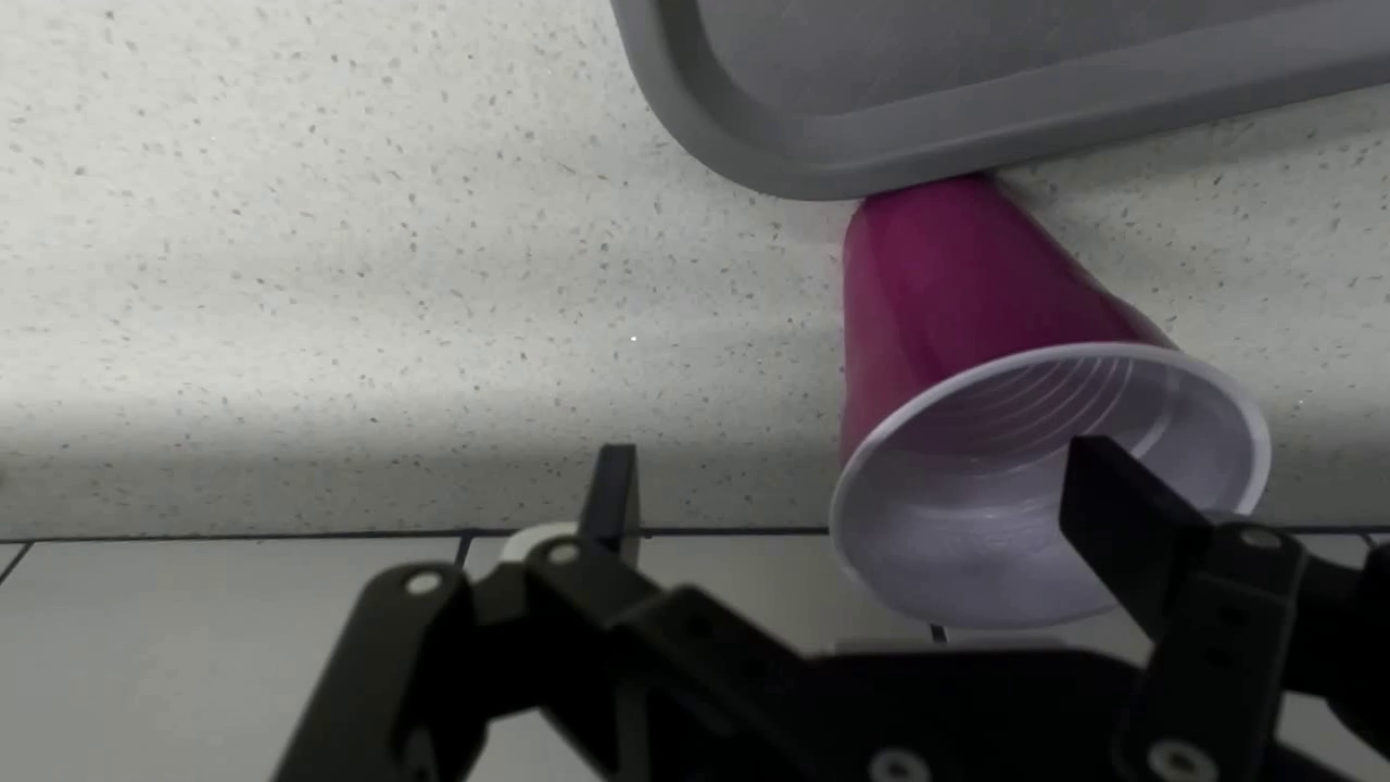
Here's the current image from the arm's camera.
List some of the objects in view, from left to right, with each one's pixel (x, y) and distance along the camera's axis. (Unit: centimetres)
gray plastic tray: [797, 99]; 23.4 cm
magenta plastic cup: [976, 348]; 16.0 cm

